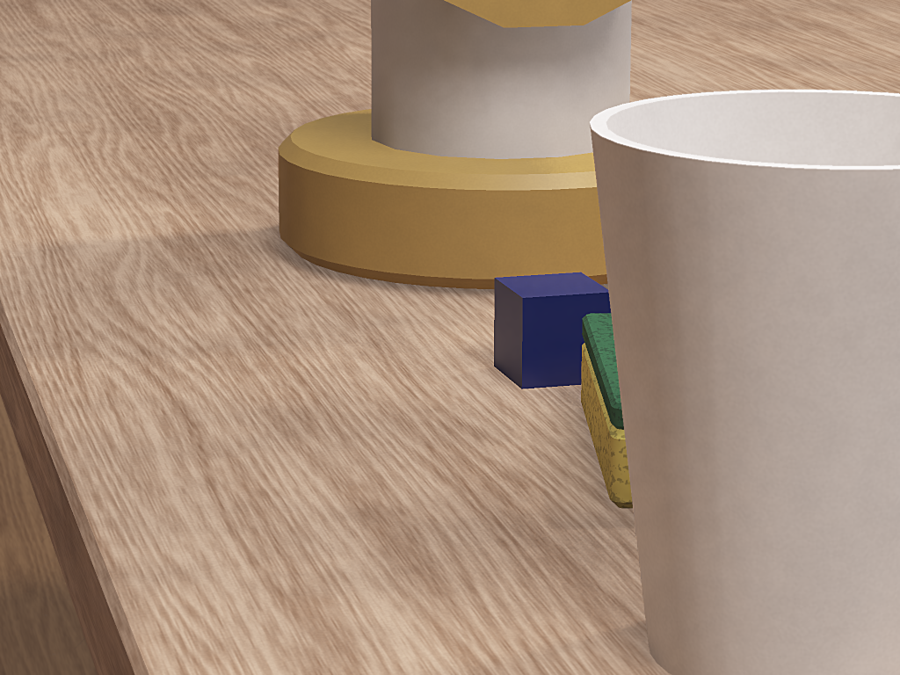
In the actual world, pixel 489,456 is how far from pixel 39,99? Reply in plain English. The vector from pixel 489,456 to pixel 39,99 has a length of 56.5 cm.
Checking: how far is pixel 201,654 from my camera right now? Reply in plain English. The distance between the lens and pixel 201,654 is 52.4 cm.
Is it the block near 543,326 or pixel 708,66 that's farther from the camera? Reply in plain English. Of the block near 543,326 and pixel 708,66, the one with the larger depth is pixel 708,66.
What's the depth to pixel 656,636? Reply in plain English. Pixel 656,636 appears at a camera distance of 51.7 cm.
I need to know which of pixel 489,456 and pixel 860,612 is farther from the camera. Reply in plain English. Of pixel 489,456 and pixel 860,612, the more remote from the camera is pixel 489,456.
